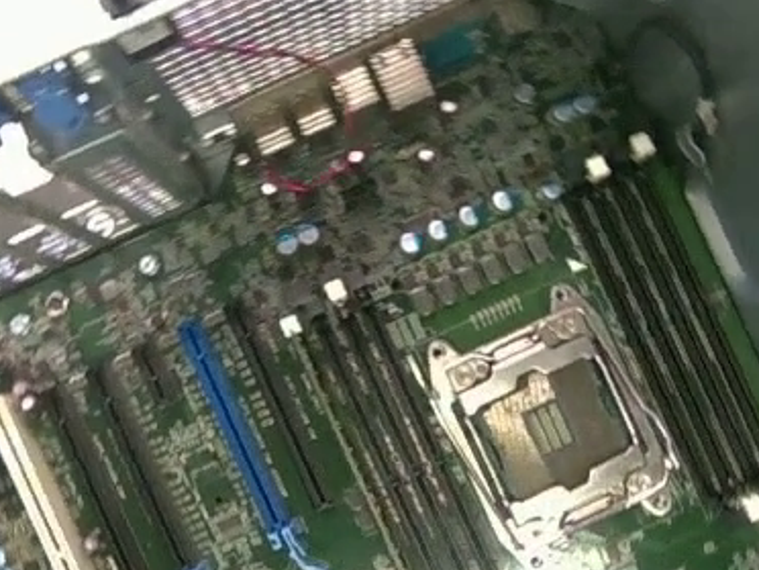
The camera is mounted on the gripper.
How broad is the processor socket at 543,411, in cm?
7.7 cm
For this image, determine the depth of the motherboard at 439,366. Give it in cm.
33.4 cm
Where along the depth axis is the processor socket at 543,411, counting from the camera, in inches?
13.2 in
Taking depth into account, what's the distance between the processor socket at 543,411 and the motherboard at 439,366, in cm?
4.7 cm
